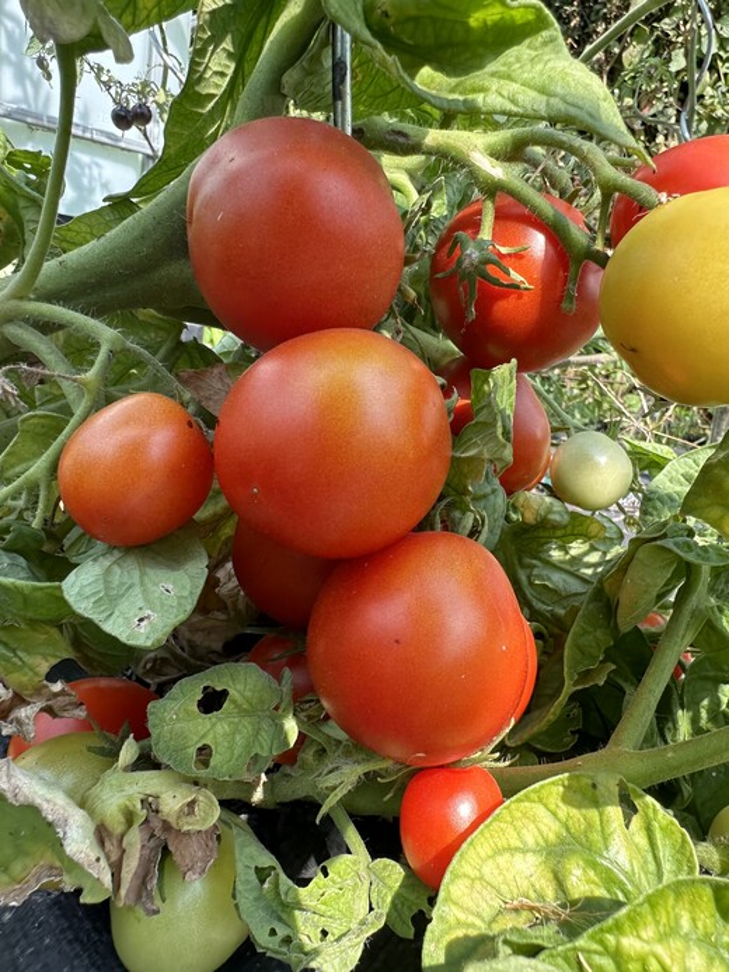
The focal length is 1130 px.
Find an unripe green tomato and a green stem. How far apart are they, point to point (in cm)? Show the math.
Unripe green tomato: at (67, 762), depth ≈ 30.4 cm
Green stem: at (662, 661), depth ≈ 32.5 cm
Gap across the image ≈ 16.8 cm
Depth gap = 32.5 − 30.4 = 2.1 cm
Straight-line distance = √(gap across the image² + depth gap²) = √(16.8² + 2.1²) = 16.9 cm
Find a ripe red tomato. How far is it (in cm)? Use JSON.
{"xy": [419, 650], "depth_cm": 27.7}
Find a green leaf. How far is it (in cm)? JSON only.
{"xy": [553, 868], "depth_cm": 27.8}
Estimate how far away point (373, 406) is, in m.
0.269
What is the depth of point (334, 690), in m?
0.286
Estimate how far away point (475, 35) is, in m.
0.253
